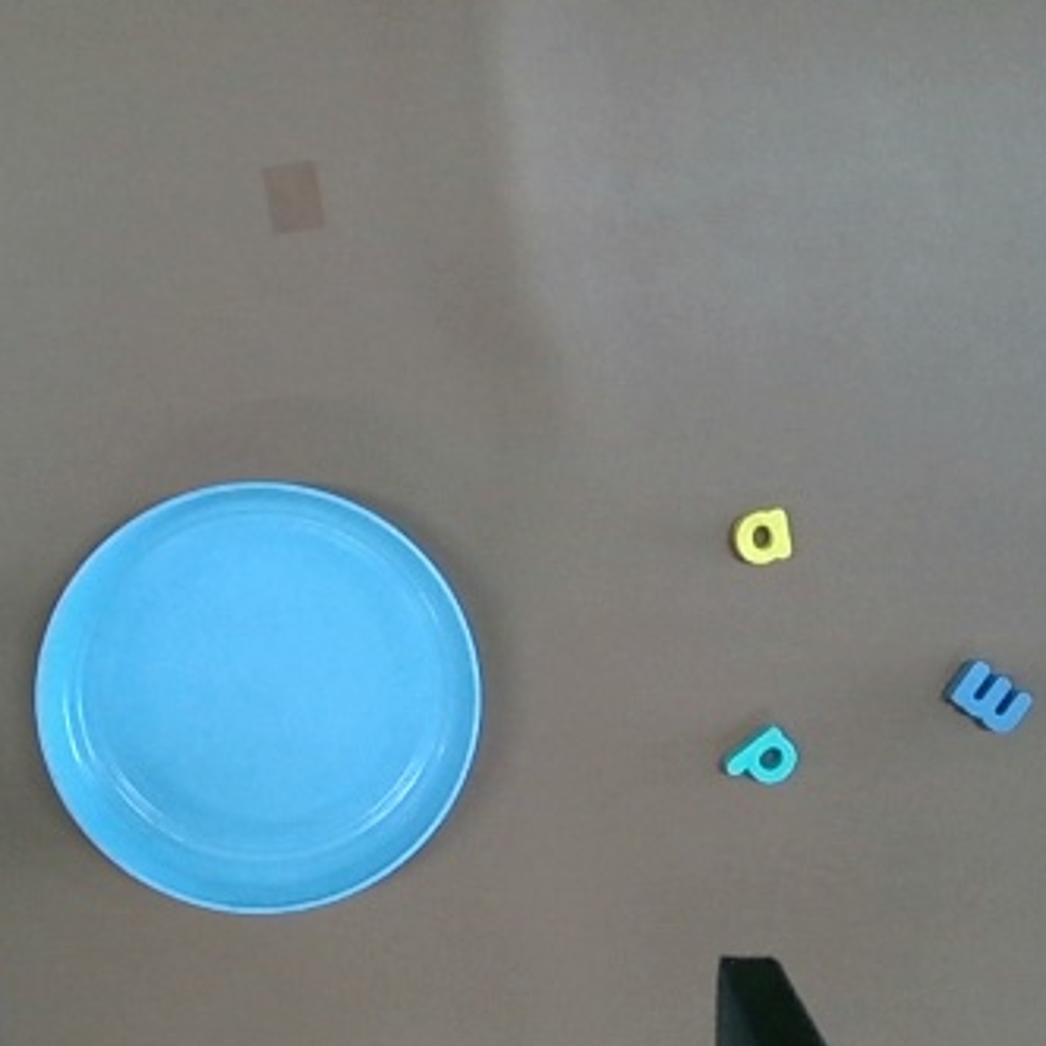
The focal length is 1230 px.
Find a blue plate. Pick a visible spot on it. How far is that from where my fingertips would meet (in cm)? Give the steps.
Where the fingertips would meet: at (361, 985), depth ≈ 16.4 cm
Blue plate: at (256, 669), depth ≈ 56.3 cm
Forward = object depth − fingertip depth = 56.3 − 16.4 = 39.9 cm
Right of the fingertips ≈ -7.3 cm
Down from the fingertips ≈ 0.5 cm
Distance = √(forward² + right² + down²) = √(39.9² + (-7.3)² + 0.5²) = 40.6 cm
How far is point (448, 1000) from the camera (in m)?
0.59
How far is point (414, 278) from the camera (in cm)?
55.0
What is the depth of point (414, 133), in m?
0.54
